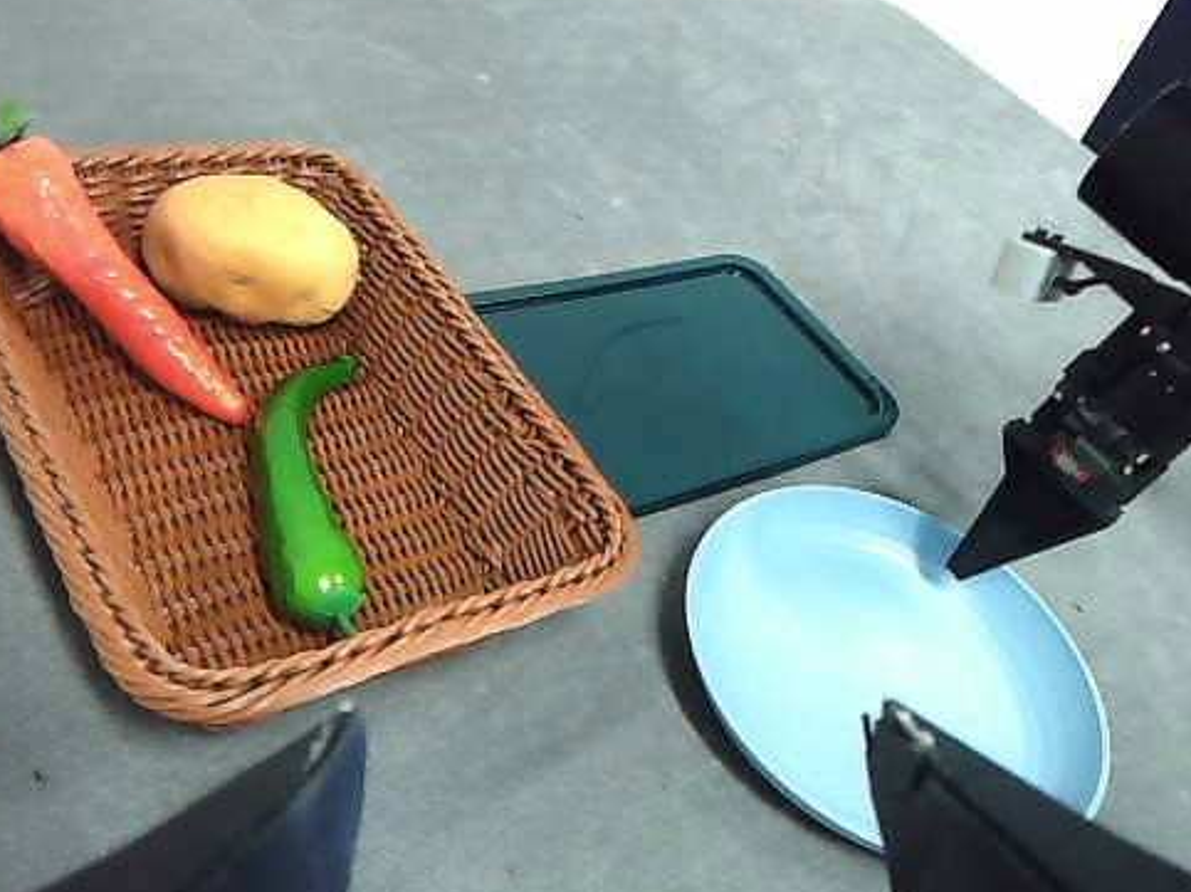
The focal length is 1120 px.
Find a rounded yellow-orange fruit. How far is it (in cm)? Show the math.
Position in the image: (253, 245)
Opposite edges: (142, 249), (359, 249)
Size in pixels = 359 - 142 = 217 px
Actual size: about 9.1 cm
Distance = focal length * actual size / size in pixels = 1120 * 9.1 / 217 = 47.0 cm
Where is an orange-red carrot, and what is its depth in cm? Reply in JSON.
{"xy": [97, 275], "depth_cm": 45.2}
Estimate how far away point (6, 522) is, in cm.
43.0
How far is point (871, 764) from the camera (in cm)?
13.3
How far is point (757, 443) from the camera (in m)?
0.602
